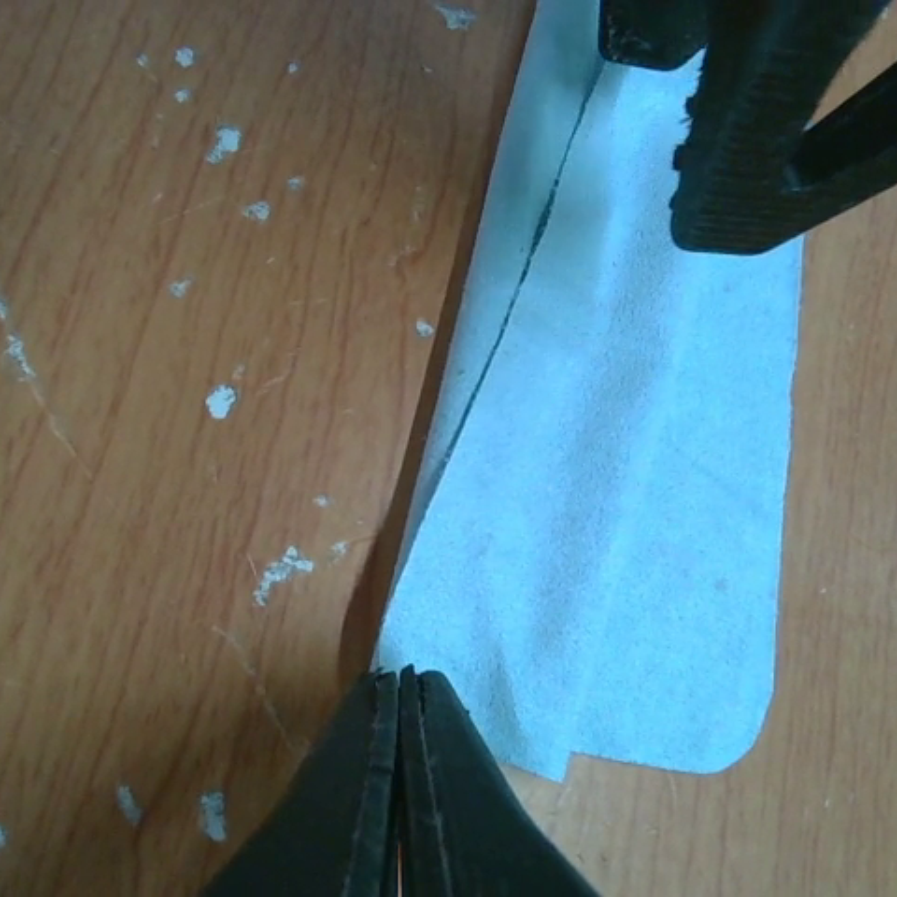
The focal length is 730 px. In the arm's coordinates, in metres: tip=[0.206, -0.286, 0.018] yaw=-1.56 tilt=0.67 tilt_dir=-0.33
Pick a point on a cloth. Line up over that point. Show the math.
Cloth: pixel (591, 569)
Where the gripper would land: (398, 718)
Offset right in the picture ≈ 0.033 m
Offset up in the picture ≈ 0.020 m
Picture right, in the arm's axes = (cos(yaw), sin(yaw)) = (cos(-1.56), sin(-1.56)) = (0.011, -1.000)
Picture up, in the arm's axes = (-sin(yaw), cos(yaw)) = (1.000, 0.011)
Move = offset right × picture right + offset up × picture up = 0.033 × (0.011, -1.000) + 0.020 × (1.000, 0.011) = (0.020, -0.033) m
New position = tip + move = (0.206, -0.286) + (0.020, -0.033) = (0.226, -0.319) m
Distance to move = √(0.020² + (-0.033)²) = 0.039 m
Already lined up (within 0.02 m)? 0.039 ≥ 0.02, so no
